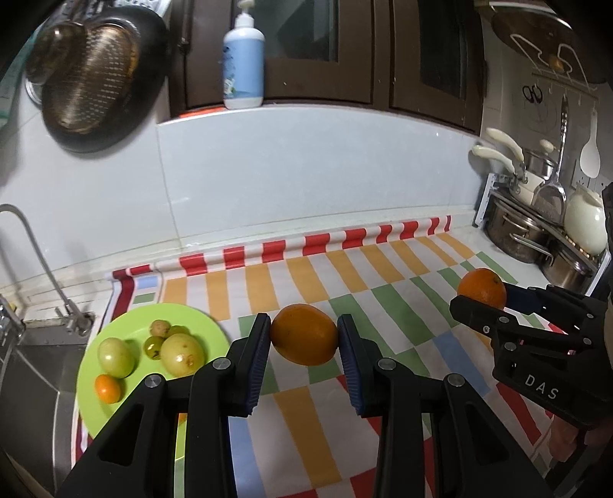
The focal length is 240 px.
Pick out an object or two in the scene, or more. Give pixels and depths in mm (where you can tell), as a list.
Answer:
- soap bottle [243, 65]: 229 mm
- dark pan [96, 77]
- bent tap [46, 268]
- white tiled wall [307, 172]: 349 mm
- striped cloth [383, 276]: 365 mm
- green plate [115, 406]

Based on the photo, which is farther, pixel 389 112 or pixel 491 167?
pixel 491 167

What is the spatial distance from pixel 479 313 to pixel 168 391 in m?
0.166

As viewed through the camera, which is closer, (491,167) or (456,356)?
(456,356)

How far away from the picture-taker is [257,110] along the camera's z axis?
0.271m

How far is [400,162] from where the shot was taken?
384 mm

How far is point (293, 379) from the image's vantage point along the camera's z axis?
8.92 inches

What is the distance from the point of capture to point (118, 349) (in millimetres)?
189

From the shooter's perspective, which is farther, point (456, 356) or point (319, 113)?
point (319, 113)

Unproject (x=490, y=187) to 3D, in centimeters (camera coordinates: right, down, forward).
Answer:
(48.4, -18.9, 44.7)

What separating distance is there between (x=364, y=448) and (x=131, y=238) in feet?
1.391

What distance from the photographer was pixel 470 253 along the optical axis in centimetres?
41.0

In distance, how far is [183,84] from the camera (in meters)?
0.257

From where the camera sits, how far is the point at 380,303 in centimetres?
31.6

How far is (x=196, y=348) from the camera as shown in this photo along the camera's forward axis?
20.9 cm

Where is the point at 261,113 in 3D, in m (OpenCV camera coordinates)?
(-0.058, -0.202, 0.274)

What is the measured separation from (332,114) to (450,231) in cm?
39.6

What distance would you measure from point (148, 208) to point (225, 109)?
185mm
